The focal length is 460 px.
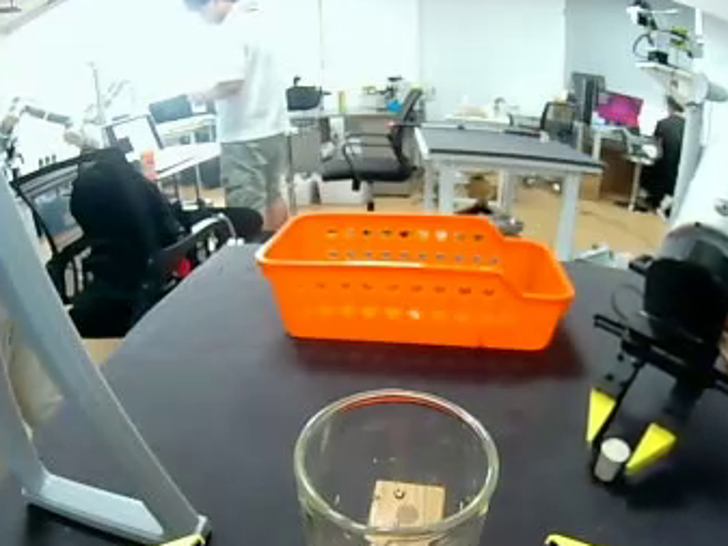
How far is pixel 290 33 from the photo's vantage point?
4.642 metres

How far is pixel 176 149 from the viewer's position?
220.2 cm

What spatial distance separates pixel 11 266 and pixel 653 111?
5.762 m

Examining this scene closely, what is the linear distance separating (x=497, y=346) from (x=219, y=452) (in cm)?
26.9

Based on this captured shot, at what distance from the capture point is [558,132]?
4.346 meters

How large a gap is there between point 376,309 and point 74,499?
30.1 centimetres

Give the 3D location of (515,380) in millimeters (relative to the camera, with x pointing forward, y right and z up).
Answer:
(382, 134, -92)

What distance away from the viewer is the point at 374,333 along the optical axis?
43.7 centimetres

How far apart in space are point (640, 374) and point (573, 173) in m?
1.435

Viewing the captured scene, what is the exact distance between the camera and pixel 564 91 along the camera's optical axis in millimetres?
4555

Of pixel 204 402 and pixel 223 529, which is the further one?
pixel 204 402

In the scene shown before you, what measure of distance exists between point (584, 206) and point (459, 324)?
4.085 m

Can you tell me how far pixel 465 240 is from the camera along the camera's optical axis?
0.522 metres

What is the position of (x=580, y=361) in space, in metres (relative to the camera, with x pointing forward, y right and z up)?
(0.407, 0.211, -0.079)

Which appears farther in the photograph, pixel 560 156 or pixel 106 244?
pixel 560 156

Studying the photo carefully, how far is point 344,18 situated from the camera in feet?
14.858

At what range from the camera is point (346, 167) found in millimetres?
2581

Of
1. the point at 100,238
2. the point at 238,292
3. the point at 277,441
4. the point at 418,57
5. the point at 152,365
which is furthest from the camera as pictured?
the point at 418,57

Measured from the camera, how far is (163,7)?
4.520 m

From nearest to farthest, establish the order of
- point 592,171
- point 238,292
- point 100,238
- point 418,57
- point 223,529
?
point 223,529 → point 238,292 → point 100,238 → point 592,171 → point 418,57

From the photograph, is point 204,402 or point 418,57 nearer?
point 204,402

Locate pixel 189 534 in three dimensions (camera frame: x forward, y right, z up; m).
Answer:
(0.227, -0.107, -0.151)

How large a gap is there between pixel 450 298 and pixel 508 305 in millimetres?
53
